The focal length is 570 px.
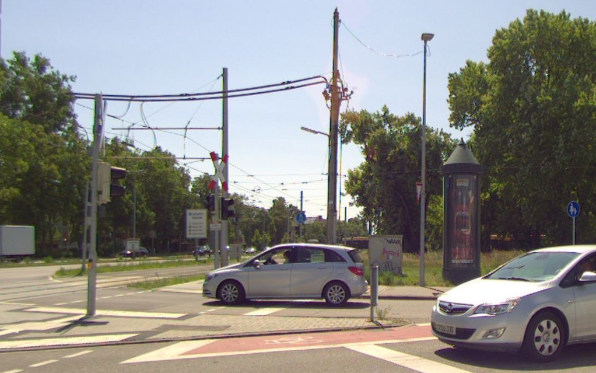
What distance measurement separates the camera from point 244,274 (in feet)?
48.4

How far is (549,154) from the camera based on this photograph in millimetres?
36648

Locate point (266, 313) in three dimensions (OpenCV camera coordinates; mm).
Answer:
(-630, 2562, 12134)

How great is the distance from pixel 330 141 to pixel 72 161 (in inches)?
2266

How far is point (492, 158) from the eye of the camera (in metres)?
44.2

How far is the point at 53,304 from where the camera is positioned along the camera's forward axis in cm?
1377

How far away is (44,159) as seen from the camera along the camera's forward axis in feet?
235

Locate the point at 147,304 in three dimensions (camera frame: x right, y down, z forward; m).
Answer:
(-3.44, 2.65, 13.74)

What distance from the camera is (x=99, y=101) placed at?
43.6 feet

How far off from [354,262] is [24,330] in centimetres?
746

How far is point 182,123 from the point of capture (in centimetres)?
3098

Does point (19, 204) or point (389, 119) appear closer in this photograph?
point (389, 119)

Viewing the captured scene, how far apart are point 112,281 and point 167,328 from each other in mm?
13650

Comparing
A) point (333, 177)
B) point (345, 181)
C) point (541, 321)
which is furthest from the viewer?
point (345, 181)

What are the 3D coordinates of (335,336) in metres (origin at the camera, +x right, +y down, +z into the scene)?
(0.59, 2.26, 8.87)

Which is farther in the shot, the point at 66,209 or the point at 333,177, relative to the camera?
the point at 66,209

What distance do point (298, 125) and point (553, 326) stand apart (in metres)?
18.2

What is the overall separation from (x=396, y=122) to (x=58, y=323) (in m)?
39.5

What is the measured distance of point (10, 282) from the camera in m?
22.5

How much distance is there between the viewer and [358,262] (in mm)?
14458

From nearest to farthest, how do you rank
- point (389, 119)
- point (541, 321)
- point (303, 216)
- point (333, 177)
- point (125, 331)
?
point (541, 321) < point (125, 331) < point (333, 177) < point (303, 216) < point (389, 119)

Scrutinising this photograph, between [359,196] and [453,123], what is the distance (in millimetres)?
11583

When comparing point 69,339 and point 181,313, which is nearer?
point 69,339
